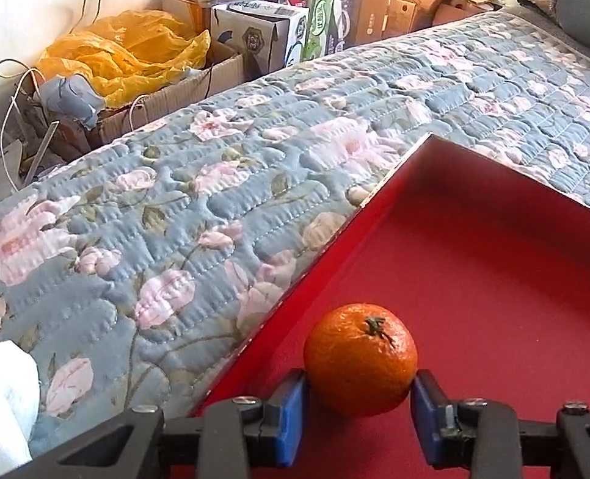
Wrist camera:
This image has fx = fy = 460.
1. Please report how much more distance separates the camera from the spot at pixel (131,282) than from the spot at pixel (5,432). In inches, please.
2.9 inches
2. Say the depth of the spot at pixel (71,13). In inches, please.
37.1 inches
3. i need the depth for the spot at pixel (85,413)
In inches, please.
6.1 inches
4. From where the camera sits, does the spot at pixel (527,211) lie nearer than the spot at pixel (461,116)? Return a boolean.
True
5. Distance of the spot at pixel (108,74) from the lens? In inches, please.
35.3 inches
